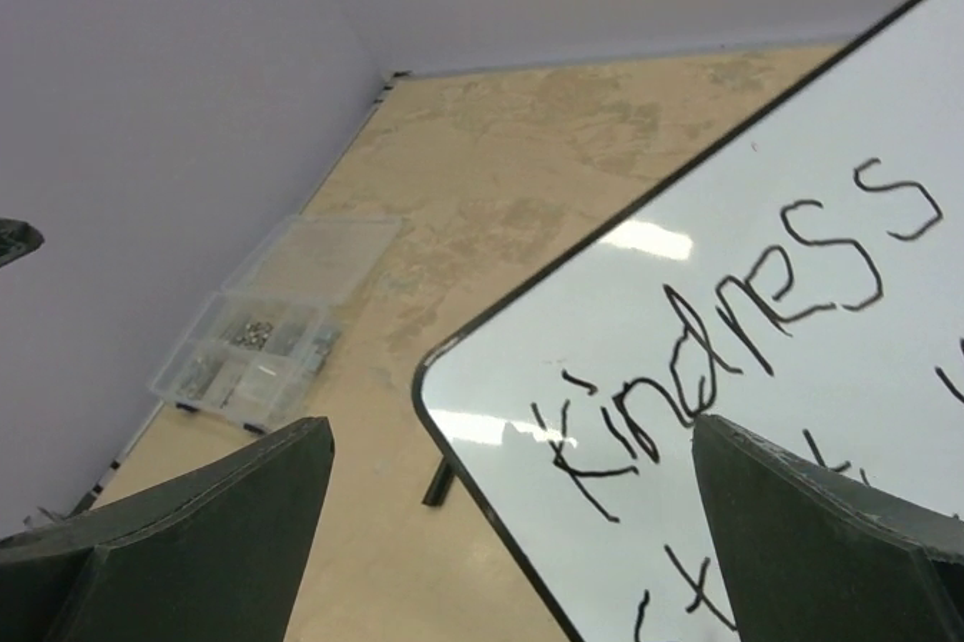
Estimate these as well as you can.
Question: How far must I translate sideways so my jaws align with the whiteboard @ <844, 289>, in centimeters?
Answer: From here, 16.1 cm right.

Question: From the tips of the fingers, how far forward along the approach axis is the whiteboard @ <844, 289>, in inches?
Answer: It's 5.3 in.

